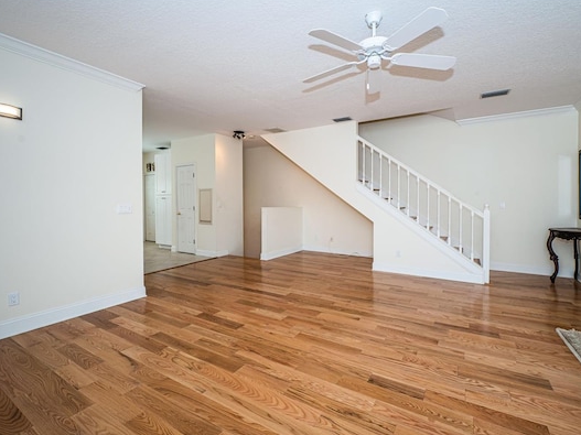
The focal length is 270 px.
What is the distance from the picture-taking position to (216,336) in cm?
267

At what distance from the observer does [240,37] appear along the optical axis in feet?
8.44

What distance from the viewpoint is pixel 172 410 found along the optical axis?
1.74 metres

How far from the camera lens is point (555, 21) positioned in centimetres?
219

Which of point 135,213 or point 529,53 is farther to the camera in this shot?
point 135,213

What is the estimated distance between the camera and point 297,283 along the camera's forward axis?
14.3 feet

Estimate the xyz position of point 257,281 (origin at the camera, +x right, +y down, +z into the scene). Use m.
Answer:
(-0.52, 1.04, 4.50)

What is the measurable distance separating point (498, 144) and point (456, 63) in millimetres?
2750

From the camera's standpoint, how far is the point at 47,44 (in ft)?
9.15

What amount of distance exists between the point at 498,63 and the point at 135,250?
4930mm

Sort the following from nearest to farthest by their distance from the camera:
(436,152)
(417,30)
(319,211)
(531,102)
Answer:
1. (417,30)
2. (531,102)
3. (436,152)
4. (319,211)

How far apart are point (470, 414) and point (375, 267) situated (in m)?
3.52

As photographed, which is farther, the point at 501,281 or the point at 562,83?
the point at 501,281

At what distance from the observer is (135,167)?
374cm

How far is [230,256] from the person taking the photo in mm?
6571

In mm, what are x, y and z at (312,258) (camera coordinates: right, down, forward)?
(526, 937, 6302)

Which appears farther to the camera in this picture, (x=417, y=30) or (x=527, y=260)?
(x=527, y=260)

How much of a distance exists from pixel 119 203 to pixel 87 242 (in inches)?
23.0

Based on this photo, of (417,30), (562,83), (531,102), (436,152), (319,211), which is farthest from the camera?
(319,211)

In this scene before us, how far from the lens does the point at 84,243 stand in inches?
130

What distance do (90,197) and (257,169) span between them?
5.15 m

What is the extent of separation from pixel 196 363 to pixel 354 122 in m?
4.60

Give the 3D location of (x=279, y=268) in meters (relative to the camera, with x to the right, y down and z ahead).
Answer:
(-0.20, 0.99, 5.39)
